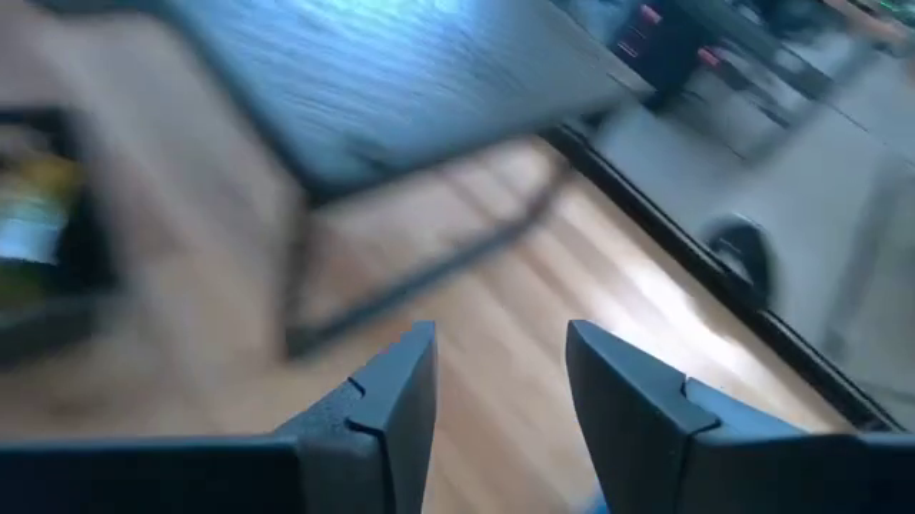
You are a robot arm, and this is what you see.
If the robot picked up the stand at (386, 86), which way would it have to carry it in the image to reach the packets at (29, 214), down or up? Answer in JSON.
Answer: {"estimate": "down"}
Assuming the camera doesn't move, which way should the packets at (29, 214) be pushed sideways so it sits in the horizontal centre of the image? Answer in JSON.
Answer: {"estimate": "right"}
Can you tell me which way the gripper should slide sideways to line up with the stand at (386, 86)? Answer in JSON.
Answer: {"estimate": "left"}
